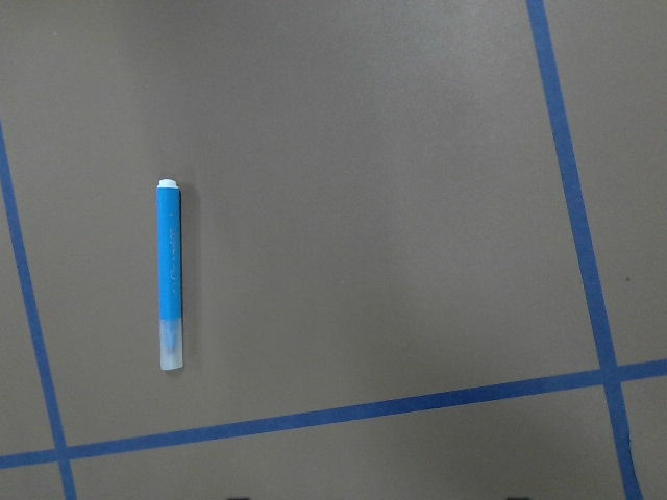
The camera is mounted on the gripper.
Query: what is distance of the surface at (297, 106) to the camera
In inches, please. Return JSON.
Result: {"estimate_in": 13.0}
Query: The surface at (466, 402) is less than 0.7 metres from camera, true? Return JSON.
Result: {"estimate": true}
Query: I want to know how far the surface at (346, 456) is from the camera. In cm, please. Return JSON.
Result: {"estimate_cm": 32.9}
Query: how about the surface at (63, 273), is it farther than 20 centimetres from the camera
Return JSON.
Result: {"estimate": true}
